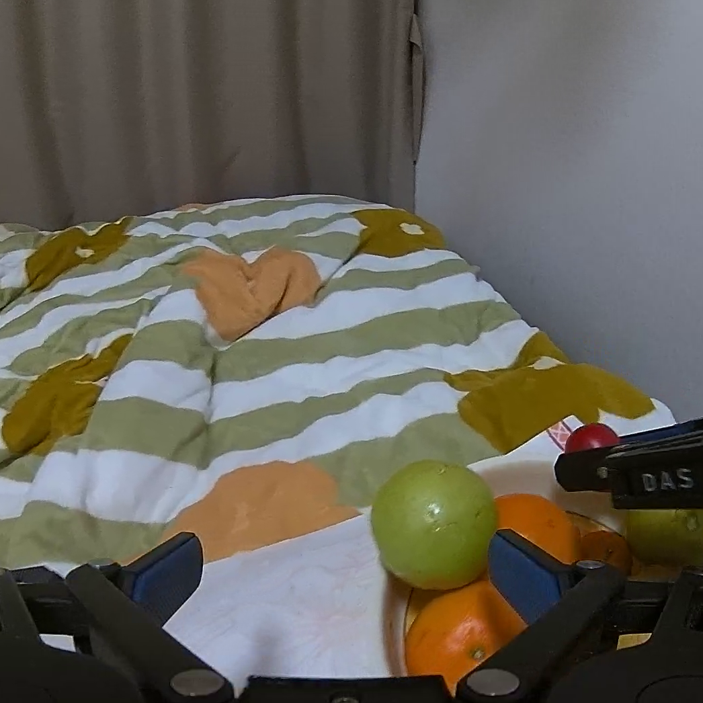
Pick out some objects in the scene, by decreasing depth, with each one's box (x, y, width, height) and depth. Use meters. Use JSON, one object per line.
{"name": "orange fruit", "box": [579, 530, 54, 45], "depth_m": 0.228}
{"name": "orange fruit", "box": [495, 493, 88, 72], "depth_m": 0.218}
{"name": "green apple", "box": [370, 460, 127, 130], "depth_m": 0.192}
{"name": "orange fruit", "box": [405, 580, 121, 112], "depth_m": 0.183}

